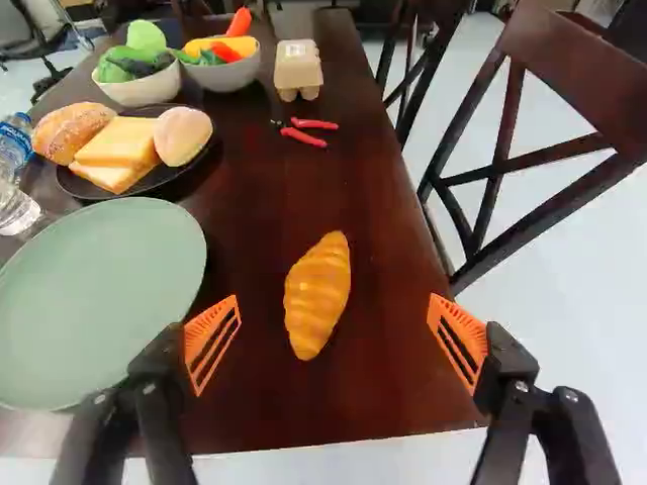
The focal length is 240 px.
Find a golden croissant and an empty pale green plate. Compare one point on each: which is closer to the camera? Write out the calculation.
Golden croissant: at (316, 294), depth: about 22.7 cm
Empty pale green plate: at (95, 287), depth: about 26.2 cm
Comparison: 22.7 < 26.2
Answer: golden croissant
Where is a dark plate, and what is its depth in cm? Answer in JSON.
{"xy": [68, 184], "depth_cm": 35.0}
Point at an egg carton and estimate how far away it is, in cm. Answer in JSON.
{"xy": [297, 66], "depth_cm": 43.6}
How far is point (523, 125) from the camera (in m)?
1.67
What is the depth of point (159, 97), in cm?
41.9
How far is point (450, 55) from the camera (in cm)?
232.4
